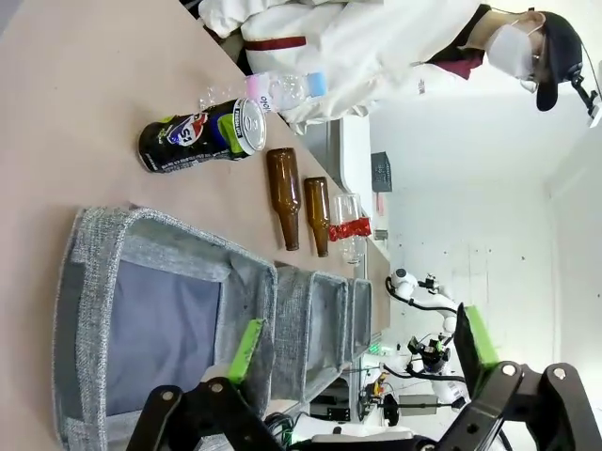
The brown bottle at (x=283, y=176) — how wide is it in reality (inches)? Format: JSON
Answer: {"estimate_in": 2.1}
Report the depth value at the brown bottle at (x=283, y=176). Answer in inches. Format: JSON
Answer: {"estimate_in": 23.9}
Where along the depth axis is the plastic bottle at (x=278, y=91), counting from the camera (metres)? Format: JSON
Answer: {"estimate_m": 0.402}
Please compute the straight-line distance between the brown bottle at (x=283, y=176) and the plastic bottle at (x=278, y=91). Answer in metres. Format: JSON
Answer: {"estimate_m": 0.219}
